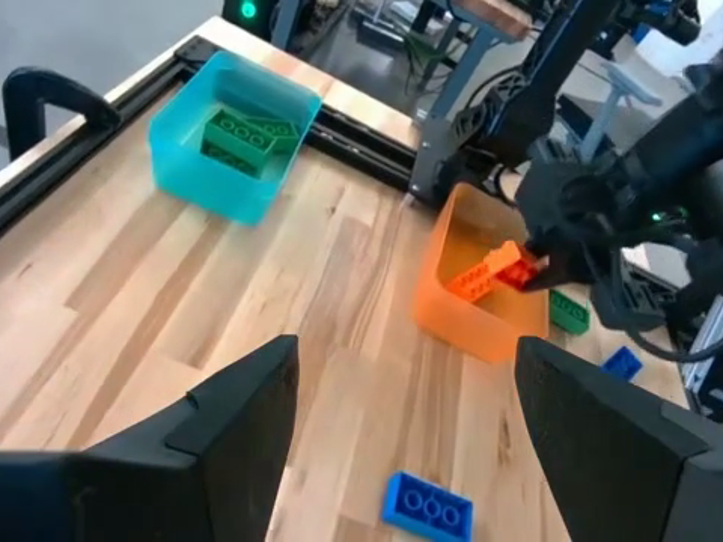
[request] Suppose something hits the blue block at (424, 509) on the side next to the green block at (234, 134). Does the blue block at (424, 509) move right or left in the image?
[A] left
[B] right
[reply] B
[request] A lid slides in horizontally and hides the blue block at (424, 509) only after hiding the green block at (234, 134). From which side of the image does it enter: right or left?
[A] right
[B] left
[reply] B
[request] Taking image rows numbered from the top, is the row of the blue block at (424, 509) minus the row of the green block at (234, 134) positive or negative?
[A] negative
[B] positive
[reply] B
